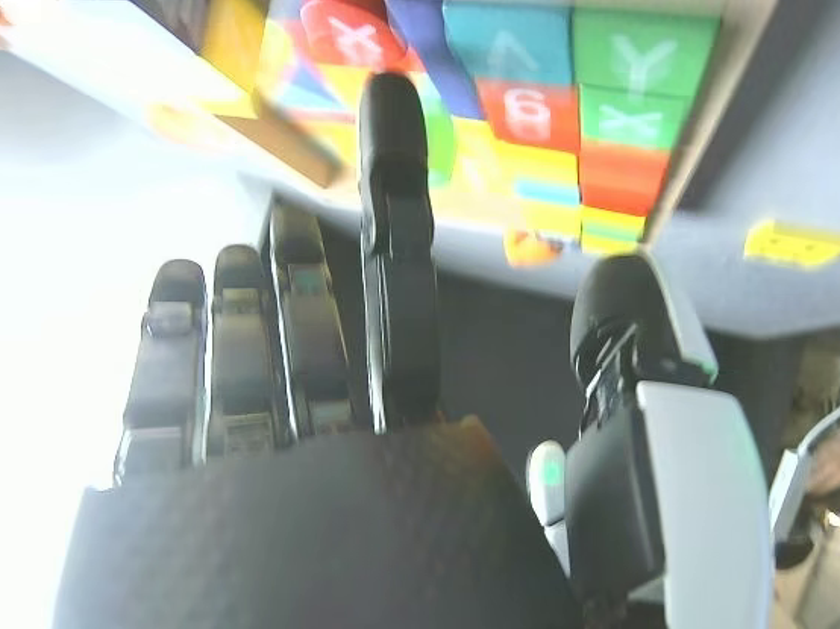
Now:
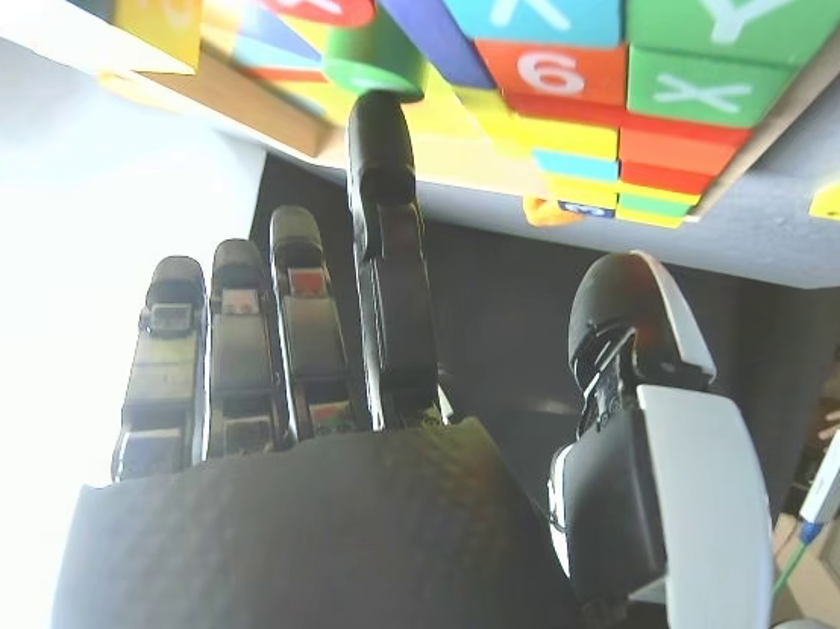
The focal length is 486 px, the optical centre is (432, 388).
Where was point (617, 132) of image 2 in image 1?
[577, 157]
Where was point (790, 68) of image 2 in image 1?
[685, 99]
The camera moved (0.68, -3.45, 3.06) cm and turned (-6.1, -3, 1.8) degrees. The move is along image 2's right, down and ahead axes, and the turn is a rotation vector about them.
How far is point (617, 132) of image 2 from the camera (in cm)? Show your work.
Match in image 1: (577, 157)
Lens distortion: small
Corrected for the turn = (577, 157) rotated by (6.1, 3, -1.8) degrees = (606, 80)
Disparity in y = 80 - 132 = -52 px
Pixels from centre = 80 - 388 = -308 px
Depth = (focal length * move down - pixels from centre * move ahead) / disparity = (486 * (-3.45) - (-308) * 3.06) / (-52) = (-1676.7 - (-942.48)) / (-52) = -734.22 / (-52) = 14.1 cm
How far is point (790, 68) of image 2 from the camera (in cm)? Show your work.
Match in image 1: (685, 99)
Lens distortion: too large to triangulate
Depth ~ 8.1 cm
